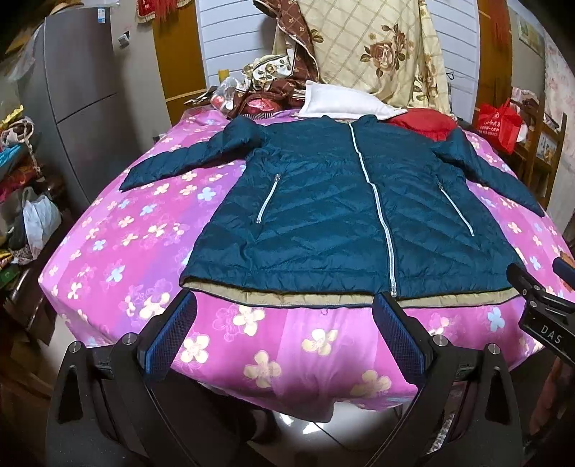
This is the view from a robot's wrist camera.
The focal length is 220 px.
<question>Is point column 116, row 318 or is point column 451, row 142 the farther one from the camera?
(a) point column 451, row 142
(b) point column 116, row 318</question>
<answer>a</answer>
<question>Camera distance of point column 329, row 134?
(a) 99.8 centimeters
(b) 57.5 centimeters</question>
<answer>b</answer>
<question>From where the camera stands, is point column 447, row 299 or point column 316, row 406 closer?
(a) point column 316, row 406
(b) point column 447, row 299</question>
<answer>a</answer>
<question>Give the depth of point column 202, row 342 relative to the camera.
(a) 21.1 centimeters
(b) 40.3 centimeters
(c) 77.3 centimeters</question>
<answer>a</answer>
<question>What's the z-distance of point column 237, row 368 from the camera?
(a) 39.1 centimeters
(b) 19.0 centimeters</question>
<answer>b</answer>
